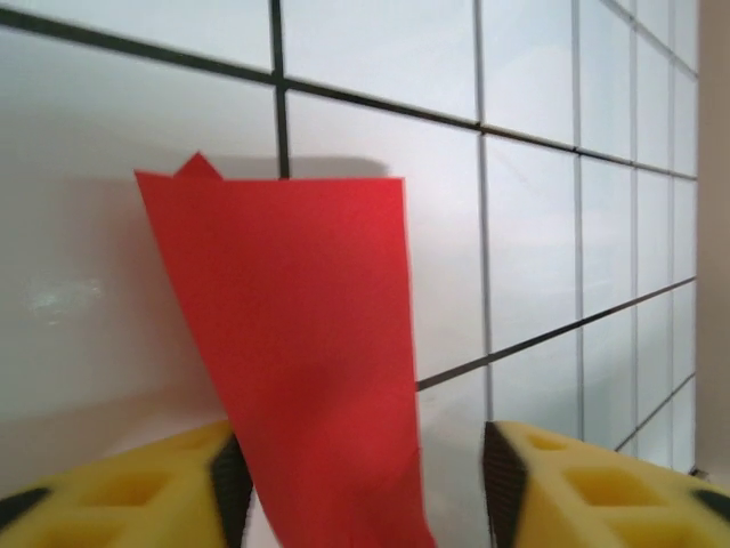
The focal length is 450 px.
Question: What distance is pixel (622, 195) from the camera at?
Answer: 12.2 in, roughly.

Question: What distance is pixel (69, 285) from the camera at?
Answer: 3.6 in, roughly.

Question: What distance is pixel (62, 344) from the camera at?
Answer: 3.6 in, roughly.

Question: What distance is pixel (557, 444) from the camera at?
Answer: 3.1 in, roughly.

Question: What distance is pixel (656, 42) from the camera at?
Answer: 14.0 in, roughly.

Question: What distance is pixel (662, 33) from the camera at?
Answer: 14.3 in, roughly.

